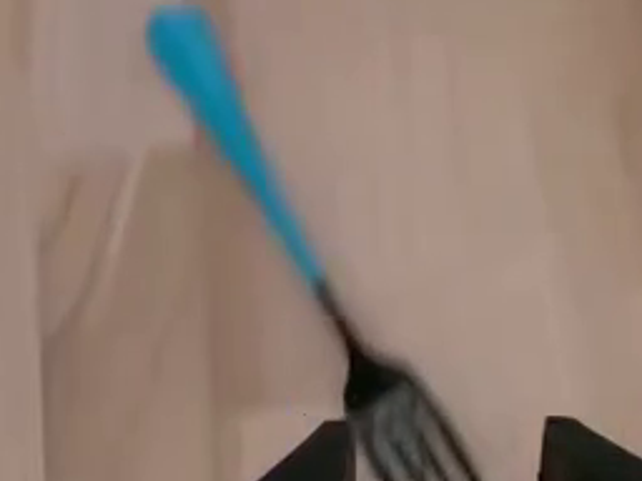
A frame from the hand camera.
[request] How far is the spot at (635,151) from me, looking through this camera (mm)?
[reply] 222 millimeters
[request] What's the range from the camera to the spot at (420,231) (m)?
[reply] 0.221 meters
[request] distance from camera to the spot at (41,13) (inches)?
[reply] 10.0 inches
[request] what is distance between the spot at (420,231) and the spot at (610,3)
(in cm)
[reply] 8.9 centimeters
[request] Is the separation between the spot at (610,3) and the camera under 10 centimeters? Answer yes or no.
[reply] No
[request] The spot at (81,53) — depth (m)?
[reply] 0.249 meters
